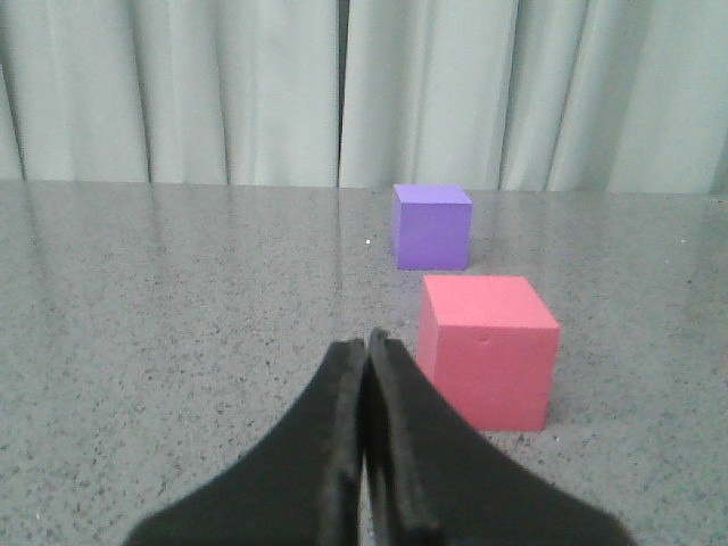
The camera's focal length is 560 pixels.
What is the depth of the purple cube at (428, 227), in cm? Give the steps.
Real size ≈ 6.6 cm
Edge pixels: (393, 227), (471, 227)
Size in the image = 471 − 393 = 78 px
Depth = focal length × real size ÷ size in the image = 560 × 6.6 ÷ 78 = 47.4 cm
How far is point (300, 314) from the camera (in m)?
0.40
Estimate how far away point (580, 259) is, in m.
0.51
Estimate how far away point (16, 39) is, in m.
0.65
